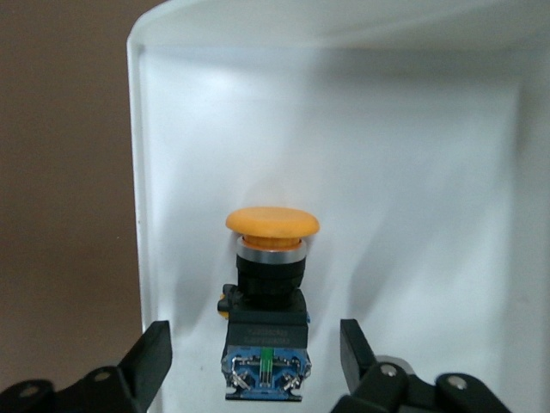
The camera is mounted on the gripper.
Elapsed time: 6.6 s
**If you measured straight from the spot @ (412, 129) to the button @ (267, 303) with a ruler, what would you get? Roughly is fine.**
116 mm

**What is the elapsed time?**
The elapsed time is 6.6 s.

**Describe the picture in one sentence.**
A push-button switch with an orange mushroom-shaped cap and a black body lies in a white tray on a brown surface, with two black gripper fingers at the bottom edge.

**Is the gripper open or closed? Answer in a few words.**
It is open.

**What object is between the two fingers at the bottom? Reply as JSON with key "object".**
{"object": "push-button switch"}

